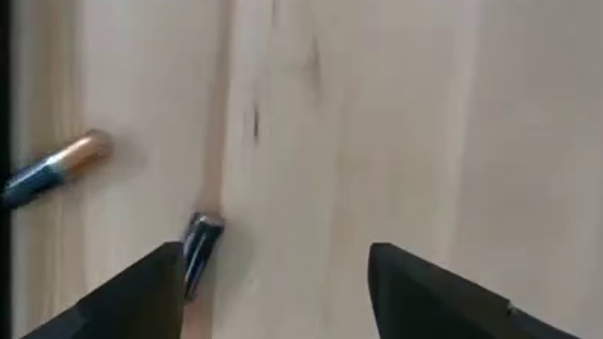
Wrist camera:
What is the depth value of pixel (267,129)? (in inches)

About 7.5 in from the camera.

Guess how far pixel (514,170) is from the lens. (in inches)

Roughly 7.2 in.

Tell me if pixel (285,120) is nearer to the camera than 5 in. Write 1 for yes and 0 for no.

0

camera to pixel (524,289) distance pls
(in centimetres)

Its depth is about 18.6 cm.

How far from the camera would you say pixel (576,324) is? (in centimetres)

About 18.6 cm from the camera.

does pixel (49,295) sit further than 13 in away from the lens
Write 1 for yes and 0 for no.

0

